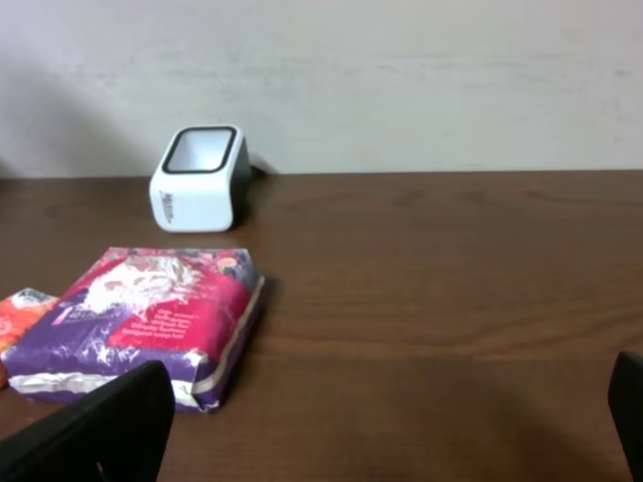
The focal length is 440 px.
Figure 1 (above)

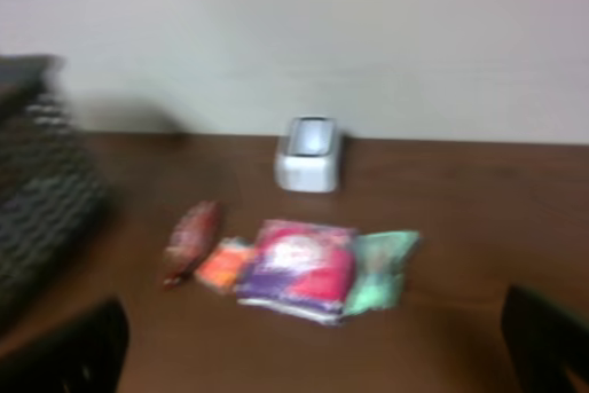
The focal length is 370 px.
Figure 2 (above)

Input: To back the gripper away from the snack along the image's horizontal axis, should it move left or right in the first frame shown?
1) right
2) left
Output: 1
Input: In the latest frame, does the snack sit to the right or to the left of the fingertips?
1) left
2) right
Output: 2
